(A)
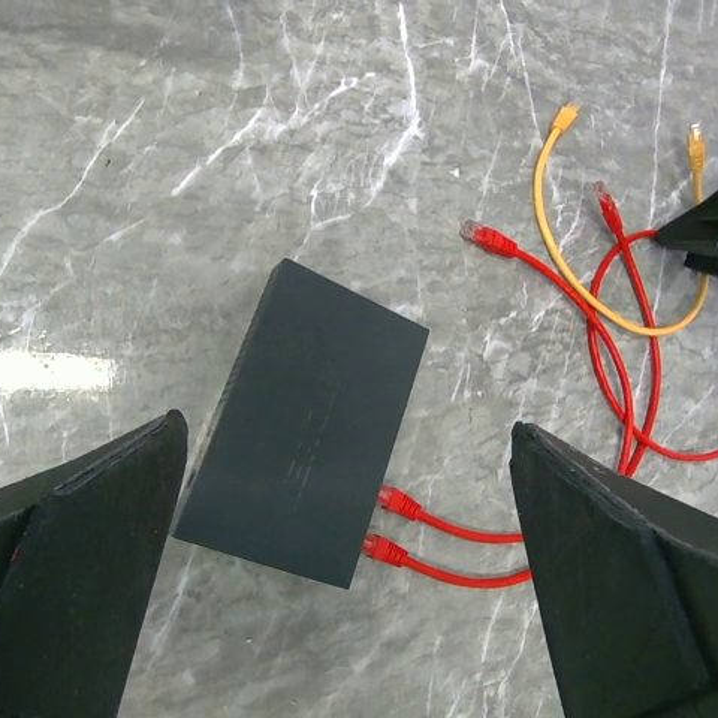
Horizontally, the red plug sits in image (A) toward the right.
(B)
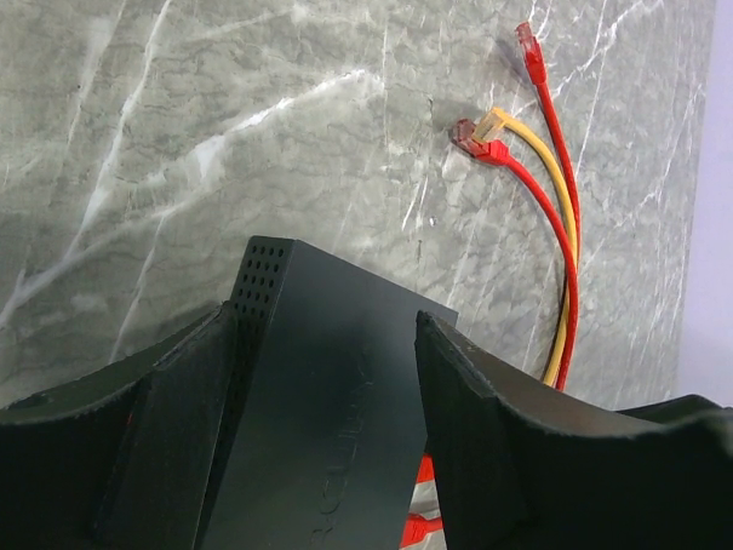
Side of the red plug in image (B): right.
